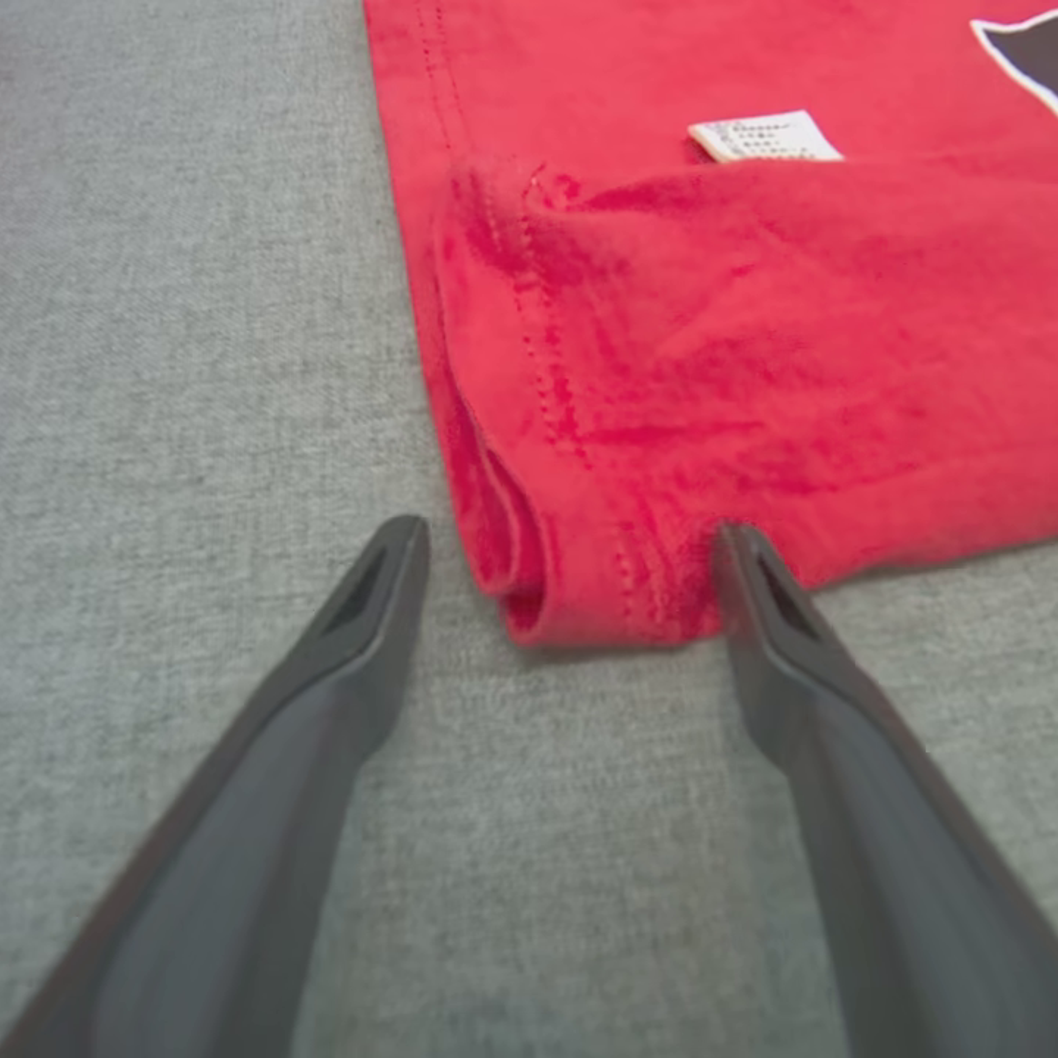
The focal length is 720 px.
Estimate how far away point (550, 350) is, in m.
0.115
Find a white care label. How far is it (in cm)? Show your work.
Position in the image: (781, 134)
Opposite edges: (692, 138), (822, 135)
Size in the image = √((822 - 692)² + (138 - 135)²) = 130 px
True size ≈ 2.8 cm
Distance from the camera = focal length × true size / size in the image = 720 × 2.8 / 130 = 15.5 cm
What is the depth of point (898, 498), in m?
0.105
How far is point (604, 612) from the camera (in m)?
0.095
